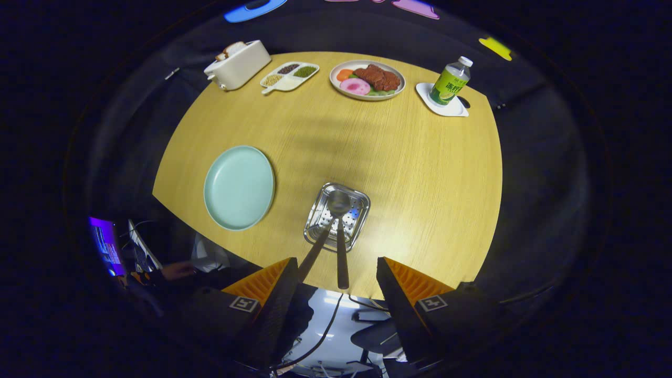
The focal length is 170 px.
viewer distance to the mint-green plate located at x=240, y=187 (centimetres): 35.3
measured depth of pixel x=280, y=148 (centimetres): 36.1
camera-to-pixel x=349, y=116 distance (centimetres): 35.8
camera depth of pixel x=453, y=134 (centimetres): 33.3
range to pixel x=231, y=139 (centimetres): 37.7
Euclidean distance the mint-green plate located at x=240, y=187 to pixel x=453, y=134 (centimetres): 53.6
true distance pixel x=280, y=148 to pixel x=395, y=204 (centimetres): 28.5
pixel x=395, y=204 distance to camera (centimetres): 32.7
